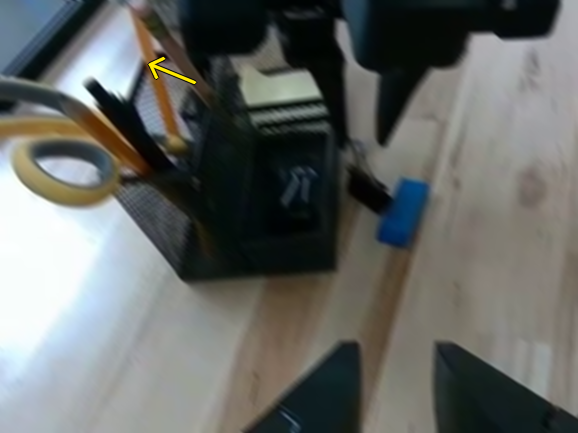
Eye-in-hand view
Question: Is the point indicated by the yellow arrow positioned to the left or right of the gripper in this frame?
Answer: left

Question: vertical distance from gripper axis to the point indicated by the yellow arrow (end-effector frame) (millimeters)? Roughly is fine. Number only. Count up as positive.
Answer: 69

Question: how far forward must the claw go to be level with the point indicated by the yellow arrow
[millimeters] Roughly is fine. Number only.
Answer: 220

